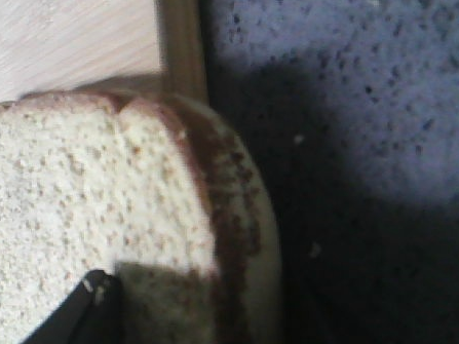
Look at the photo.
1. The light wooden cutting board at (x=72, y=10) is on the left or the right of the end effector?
left
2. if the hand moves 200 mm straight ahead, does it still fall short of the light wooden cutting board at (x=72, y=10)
no
